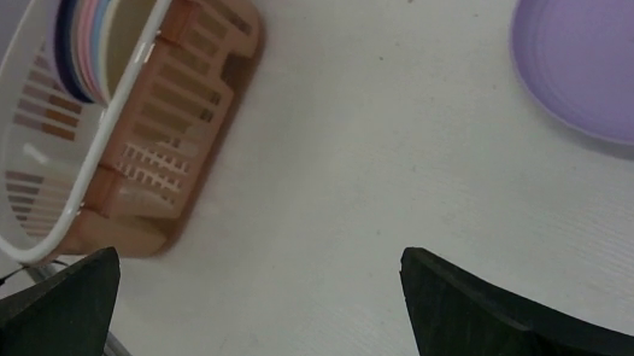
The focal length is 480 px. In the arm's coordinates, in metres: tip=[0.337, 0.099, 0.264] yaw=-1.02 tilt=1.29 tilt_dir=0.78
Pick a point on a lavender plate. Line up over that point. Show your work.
Lavender plate: at (596, 36)
Going straight down, the gripper lands at: (483, 318)
Error right in the image: about 0.115 m
Error up in the image: about 0.193 m
Image right, in the arm's axes = (cos(yaw), sin(yaw)) = (cos(-1.02), sin(-1.02)) = (0.523, -0.852)
Image up, in the arm's axes = (-sin(yaw), cos(yaw)) = (0.852, 0.523)
Move = error right * image right + error up * image up = 0.115 * (0.523, -0.852) + 0.193 * (0.852, 0.523) = (0.225, 0.003) m
Target = tip + move = (0.337, 0.099) + (0.225, 0.003) = (0.562, 0.102) m
Distance to move = sqrt(0.225^2 + 0.003^2) = 0.225 m
Lined up already (within 0.02 m)? 0.225 >= 0.02, so no
